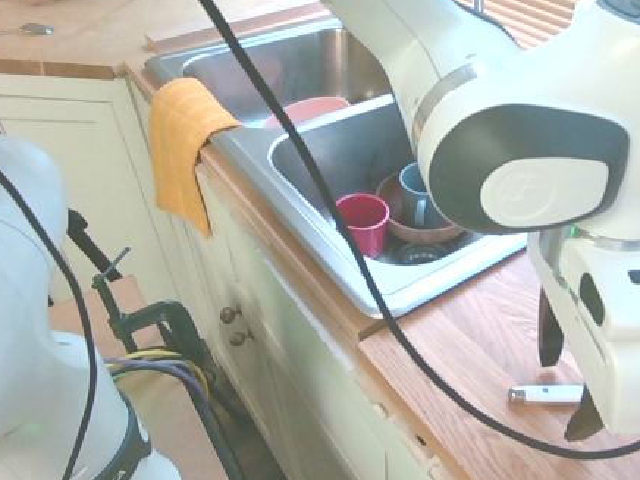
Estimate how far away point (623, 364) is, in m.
0.343
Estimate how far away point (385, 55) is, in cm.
38.8
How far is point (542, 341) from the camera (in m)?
0.522
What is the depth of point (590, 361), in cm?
39.6
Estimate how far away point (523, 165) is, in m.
0.295
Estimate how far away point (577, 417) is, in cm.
44.5
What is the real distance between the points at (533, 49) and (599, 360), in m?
0.209
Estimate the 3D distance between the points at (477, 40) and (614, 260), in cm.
16.0
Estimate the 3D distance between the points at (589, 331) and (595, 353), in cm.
1.6
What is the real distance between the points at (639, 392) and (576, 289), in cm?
7.0
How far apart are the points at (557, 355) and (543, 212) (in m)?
0.272
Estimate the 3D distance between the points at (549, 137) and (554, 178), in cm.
2.4
